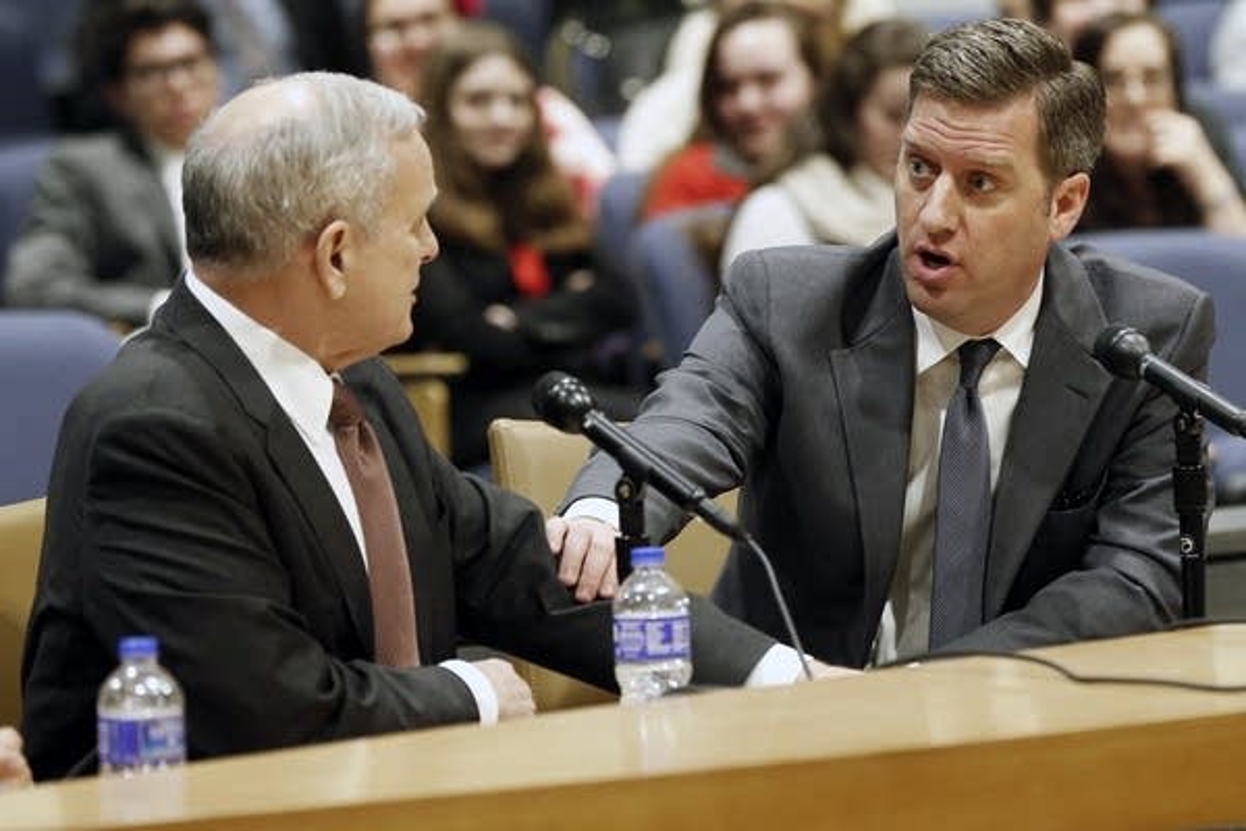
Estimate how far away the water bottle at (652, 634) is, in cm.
539.8
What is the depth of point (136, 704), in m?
4.520
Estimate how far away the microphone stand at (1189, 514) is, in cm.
576.2
